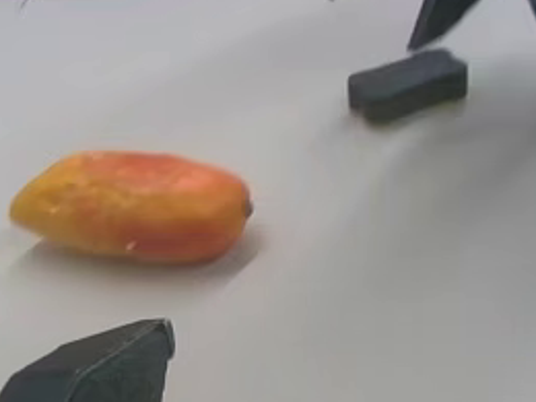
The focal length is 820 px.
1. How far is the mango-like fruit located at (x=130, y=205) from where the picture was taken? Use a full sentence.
The mango-like fruit located at (x=130, y=205) sits 36.3 cm from the camera.
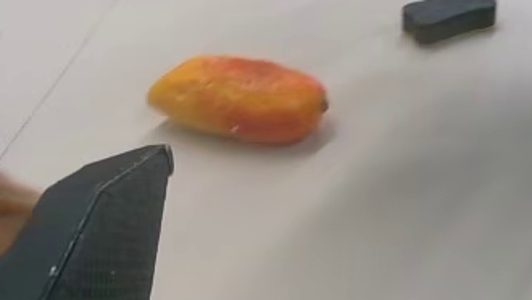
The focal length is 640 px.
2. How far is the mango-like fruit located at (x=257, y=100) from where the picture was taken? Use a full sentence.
The mango-like fruit located at (x=257, y=100) sits 37.6 cm from the camera.
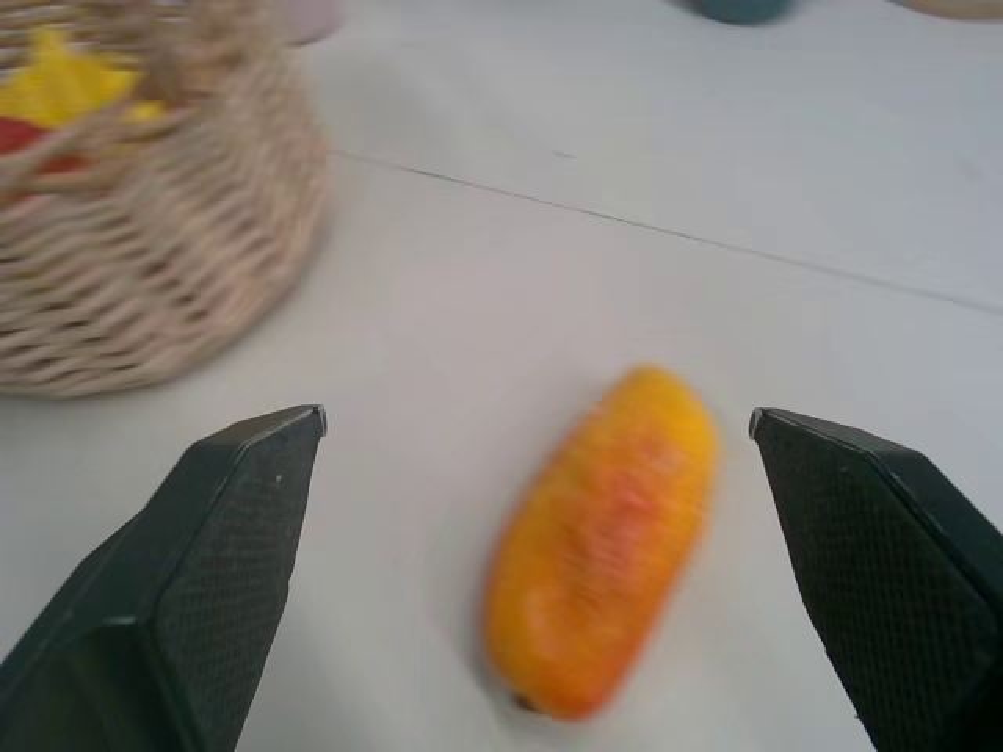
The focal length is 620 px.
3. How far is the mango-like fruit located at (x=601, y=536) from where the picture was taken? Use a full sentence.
The mango-like fruit located at (x=601, y=536) sits 17.7 cm from the camera.
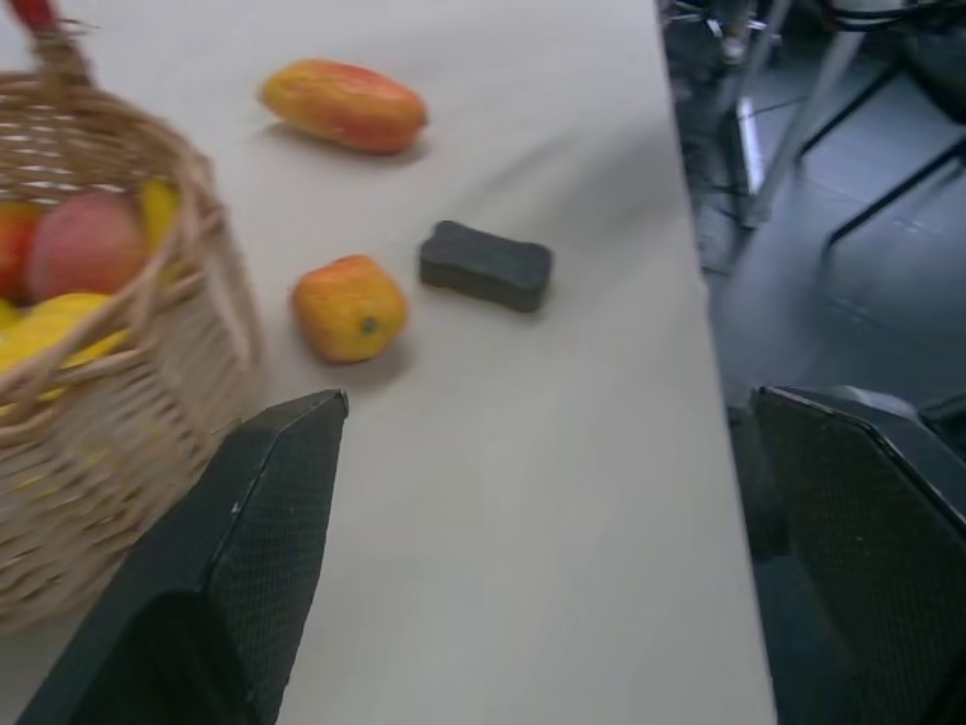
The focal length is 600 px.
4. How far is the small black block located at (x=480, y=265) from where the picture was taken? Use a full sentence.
The small black block located at (x=480, y=265) sits 30.8 cm from the camera.
